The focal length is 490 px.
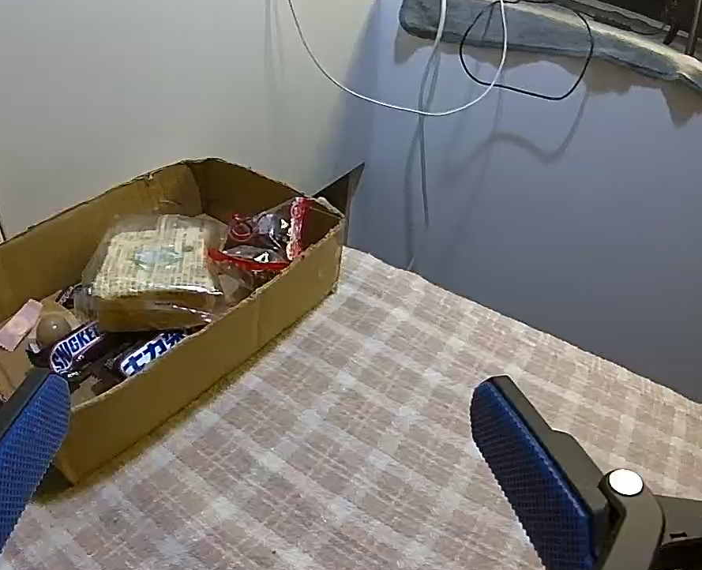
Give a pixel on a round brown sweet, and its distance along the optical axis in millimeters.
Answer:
(51,328), 285 millimeters

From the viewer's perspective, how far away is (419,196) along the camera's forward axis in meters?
0.838

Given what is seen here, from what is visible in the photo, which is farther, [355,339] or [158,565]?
[355,339]

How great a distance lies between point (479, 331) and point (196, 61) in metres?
0.366

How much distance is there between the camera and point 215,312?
0.294 meters

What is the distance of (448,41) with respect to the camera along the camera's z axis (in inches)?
25.68

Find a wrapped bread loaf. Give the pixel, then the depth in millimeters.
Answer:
(154, 273), 294 millimeters

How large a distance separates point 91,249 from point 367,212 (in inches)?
24.57

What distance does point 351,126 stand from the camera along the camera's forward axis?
75.6cm

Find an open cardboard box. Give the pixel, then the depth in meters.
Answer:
(264, 309), 0.297 meters

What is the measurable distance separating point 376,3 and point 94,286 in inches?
24.62

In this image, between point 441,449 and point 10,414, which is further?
point 441,449

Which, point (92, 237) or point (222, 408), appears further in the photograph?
point (92, 237)

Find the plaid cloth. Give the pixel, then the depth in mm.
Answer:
(343,530), 237 mm

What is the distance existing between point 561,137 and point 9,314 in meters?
0.710

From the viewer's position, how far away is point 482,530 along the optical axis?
242mm

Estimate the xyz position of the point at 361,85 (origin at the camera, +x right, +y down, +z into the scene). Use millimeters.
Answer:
(23, -313, 726)

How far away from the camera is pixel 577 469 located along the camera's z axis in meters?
0.077

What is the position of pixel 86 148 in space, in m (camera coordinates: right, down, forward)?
(-0.229, -0.118, 0.367)

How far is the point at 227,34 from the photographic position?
45.0 cm

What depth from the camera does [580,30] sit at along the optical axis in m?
0.545
